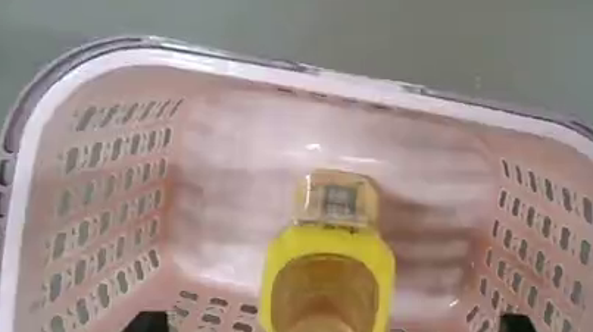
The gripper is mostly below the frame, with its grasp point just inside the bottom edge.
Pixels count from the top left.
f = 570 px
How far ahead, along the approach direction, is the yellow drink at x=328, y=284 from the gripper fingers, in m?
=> 0.079 m
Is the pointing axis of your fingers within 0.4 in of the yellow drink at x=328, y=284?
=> no
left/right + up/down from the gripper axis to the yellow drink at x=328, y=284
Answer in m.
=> left: 0.009 m, down: 0.021 m
